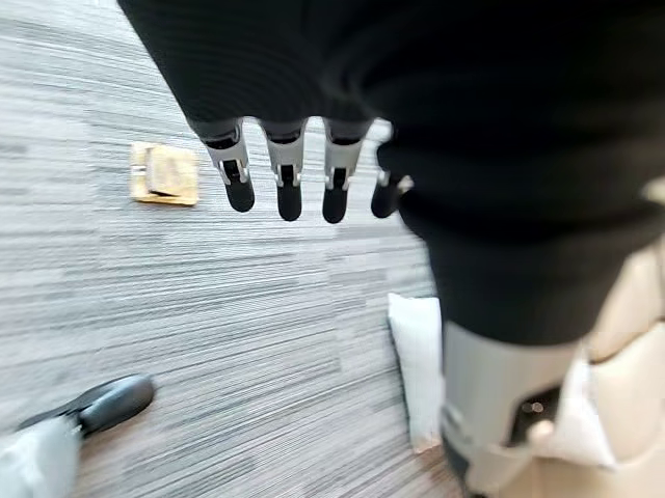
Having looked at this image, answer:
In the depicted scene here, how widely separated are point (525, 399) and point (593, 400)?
0.86 meters

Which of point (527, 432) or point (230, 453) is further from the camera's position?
point (230, 453)

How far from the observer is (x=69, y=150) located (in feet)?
1.58

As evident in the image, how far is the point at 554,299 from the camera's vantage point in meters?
0.06

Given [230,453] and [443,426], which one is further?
[230,453]

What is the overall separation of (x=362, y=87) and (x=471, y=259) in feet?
0.14

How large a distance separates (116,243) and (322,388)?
1.519 feet

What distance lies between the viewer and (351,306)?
2.459 feet

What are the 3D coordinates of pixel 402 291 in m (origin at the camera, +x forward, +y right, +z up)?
(0.834, 0.162, -0.059)

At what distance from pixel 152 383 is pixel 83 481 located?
15.2 cm

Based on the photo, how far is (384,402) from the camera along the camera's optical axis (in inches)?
30.28

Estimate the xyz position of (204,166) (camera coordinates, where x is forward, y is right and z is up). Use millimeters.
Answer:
(589, -245, 184)

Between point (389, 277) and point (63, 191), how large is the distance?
642 millimetres

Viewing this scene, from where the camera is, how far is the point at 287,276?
0.67 meters

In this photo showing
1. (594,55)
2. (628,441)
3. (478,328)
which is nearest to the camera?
(594,55)

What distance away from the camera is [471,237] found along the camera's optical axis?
0.06m

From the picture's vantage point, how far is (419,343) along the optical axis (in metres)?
0.82

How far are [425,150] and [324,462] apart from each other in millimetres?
740

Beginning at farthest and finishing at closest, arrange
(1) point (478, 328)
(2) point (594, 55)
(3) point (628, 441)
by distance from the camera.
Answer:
1. (3) point (628, 441)
2. (1) point (478, 328)
3. (2) point (594, 55)

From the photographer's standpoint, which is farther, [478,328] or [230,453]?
[230,453]

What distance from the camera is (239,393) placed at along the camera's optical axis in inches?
23.32

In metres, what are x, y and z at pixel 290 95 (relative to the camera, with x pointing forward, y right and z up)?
(0.083, -0.013, 0.044)

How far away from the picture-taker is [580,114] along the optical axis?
5.0cm
